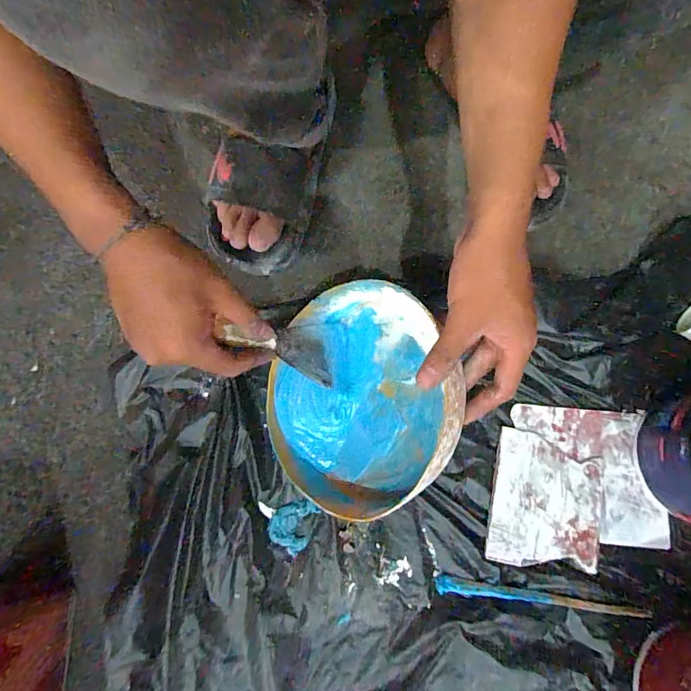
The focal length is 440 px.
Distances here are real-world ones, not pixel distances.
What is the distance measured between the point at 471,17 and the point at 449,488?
395 millimetres

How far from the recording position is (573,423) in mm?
450

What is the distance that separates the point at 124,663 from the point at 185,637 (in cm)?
5.3

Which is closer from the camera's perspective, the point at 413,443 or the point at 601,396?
the point at 413,443

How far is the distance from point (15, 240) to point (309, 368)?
40.7 cm

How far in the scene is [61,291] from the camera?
0.514 m

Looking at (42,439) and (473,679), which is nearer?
(473,679)

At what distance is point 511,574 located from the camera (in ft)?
1.378

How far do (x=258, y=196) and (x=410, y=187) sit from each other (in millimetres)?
186

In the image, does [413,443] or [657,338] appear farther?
[657,338]

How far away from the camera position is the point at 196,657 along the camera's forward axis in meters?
0.419

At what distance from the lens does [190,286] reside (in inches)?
11.90

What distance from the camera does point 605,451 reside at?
44.4 cm

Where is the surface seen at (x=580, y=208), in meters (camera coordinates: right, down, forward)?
(0.289, -0.168, 0.511)

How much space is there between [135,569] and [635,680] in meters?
0.461

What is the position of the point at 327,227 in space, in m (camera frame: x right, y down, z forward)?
(-0.020, -0.143, 0.518)

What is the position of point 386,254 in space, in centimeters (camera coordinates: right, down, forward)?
(5.0, -10.9, 51.2)

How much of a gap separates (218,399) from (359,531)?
0.192m

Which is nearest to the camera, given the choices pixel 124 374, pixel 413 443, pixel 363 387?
pixel 413 443

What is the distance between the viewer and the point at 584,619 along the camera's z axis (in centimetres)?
40.9

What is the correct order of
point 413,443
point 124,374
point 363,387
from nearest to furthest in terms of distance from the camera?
point 413,443 → point 363,387 → point 124,374

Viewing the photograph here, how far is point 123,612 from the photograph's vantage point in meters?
0.417

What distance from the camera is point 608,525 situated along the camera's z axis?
42.8 cm
